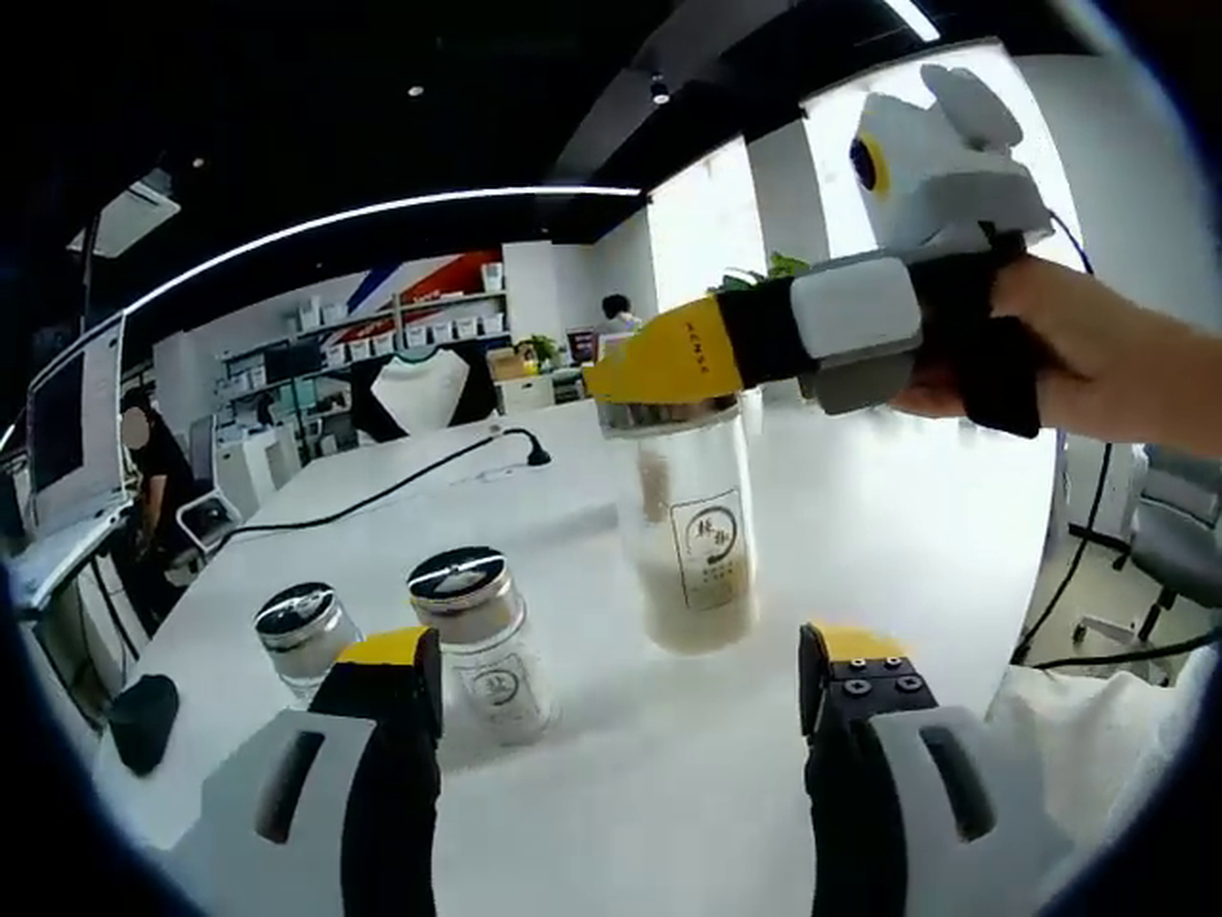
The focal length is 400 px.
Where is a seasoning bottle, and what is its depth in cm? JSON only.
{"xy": [680, 476], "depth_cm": 13.0}
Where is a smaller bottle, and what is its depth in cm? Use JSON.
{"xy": [464, 593], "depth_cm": 12.9}
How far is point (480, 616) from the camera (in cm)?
13.1
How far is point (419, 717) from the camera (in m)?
0.063
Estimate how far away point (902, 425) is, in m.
0.587
